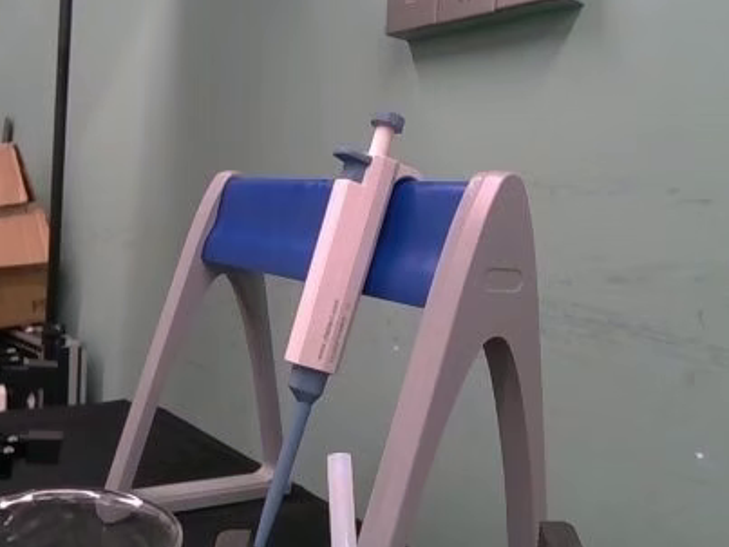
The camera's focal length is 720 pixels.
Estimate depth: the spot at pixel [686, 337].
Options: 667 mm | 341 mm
667 mm
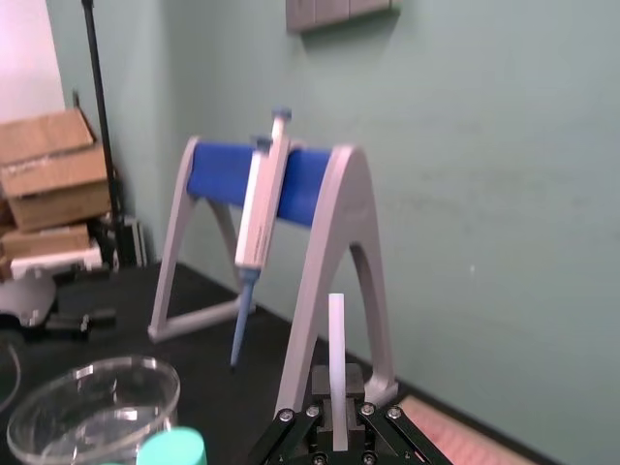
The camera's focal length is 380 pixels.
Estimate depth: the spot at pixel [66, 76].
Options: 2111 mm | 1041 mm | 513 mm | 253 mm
2111 mm
